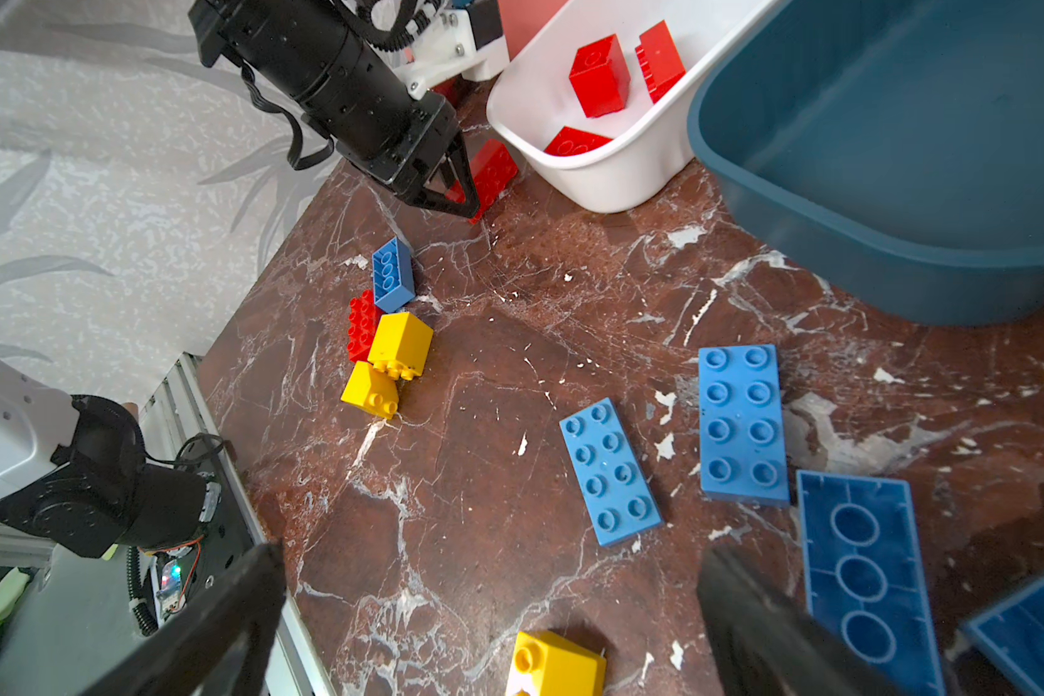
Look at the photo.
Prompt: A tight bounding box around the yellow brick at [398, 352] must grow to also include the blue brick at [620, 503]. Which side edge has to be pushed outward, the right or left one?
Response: right

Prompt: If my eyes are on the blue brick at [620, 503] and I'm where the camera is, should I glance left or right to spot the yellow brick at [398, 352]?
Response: left

